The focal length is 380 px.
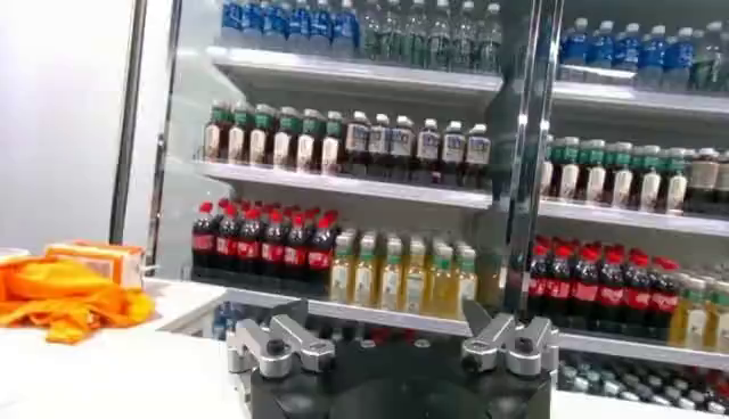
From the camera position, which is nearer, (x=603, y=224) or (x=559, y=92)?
(x=559, y=92)

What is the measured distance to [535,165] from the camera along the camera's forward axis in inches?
37.37

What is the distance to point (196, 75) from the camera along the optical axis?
113.3cm

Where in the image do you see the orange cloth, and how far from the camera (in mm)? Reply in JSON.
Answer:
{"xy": [62, 294], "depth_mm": 595}

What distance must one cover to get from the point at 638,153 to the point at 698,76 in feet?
0.944

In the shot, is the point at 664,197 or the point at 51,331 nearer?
the point at 51,331

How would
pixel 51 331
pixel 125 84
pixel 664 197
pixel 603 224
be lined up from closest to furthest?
1. pixel 51 331
2. pixel 664 197
3. pixel 603 224
4. pixel 125 84

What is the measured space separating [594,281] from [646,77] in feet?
2.044

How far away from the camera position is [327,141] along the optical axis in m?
1.109

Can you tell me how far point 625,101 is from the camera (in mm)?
1087

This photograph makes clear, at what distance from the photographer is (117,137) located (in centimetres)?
187.4

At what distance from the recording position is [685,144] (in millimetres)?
1270

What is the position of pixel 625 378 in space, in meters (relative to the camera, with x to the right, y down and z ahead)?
(0.796, 0.503, 1.140)

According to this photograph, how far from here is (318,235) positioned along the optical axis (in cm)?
109.5

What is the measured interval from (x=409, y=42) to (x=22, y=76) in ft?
6.586

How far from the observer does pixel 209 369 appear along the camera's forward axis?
1.575 ft

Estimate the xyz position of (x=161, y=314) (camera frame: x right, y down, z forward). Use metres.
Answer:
(-0.356, 0.175, 0.650)

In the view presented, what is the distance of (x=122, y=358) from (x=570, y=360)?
1.238 m
